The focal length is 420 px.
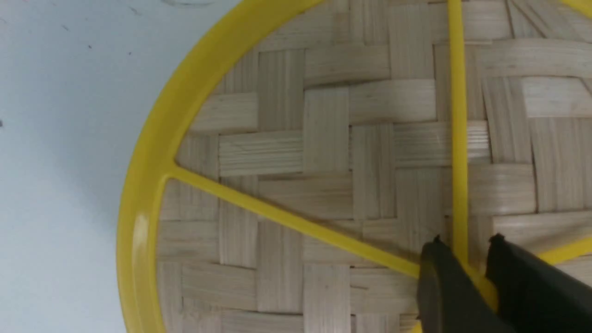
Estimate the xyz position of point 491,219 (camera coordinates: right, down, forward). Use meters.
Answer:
(0.057, 0.014, 0.127)

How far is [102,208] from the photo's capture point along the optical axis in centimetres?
23.7

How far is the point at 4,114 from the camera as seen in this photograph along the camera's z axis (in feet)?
0.769

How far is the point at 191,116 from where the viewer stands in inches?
5.73

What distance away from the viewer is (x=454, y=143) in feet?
0.425

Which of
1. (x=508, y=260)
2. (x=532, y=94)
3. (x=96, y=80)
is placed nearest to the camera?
(x=508, y=260)

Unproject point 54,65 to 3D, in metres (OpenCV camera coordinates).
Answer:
(-0.138, -0.060, 0.233)

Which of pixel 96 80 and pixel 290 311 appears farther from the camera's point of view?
pixel 96 80

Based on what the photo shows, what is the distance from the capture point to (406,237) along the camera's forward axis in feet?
0.426

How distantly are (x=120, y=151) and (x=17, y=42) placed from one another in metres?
0.083

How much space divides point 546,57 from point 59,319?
27.1cm

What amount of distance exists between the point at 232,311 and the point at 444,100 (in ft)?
0.319

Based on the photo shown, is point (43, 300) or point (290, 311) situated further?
point (43, 300)

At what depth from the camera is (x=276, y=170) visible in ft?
0.451

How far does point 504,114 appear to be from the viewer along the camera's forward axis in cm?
13.1

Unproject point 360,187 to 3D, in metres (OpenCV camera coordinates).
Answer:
(0.018, 0.004, 0.133)

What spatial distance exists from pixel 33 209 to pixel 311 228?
0.186 meters

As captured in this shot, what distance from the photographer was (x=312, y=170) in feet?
0.446

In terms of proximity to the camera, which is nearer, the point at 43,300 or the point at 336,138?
the point at 336,138

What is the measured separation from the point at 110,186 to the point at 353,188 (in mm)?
161

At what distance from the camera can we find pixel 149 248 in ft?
0.478

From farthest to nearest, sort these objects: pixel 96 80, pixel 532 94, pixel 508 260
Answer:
pixel 96 80 → pixel 532 94 → pixel 508 260

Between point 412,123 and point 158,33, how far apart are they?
5.87 inches
